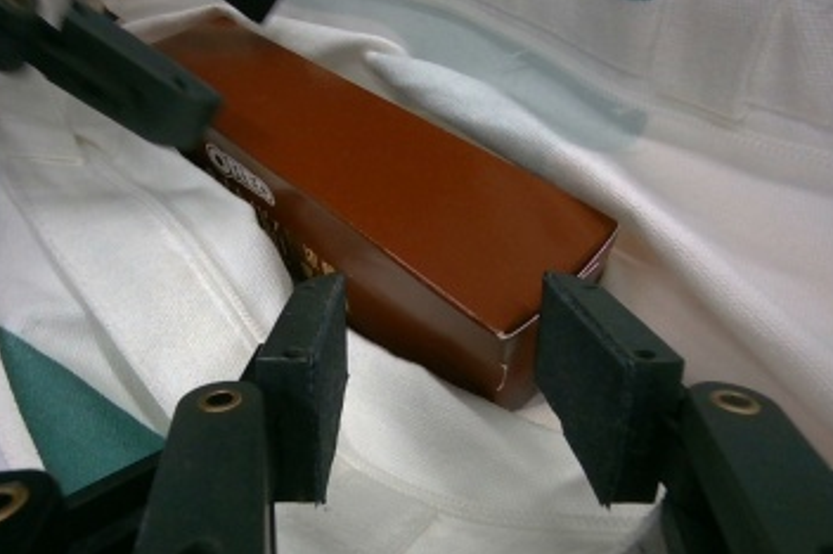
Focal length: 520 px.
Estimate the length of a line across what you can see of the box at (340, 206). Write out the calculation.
Actual size ≈ 6.0 cm
Edge pixels: (307, 272), (394, 104)
Size in the image = √((394 - 307)² + (272 - 104)²) = 189 px
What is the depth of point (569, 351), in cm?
8.2
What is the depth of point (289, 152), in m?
0.152
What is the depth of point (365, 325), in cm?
15.1
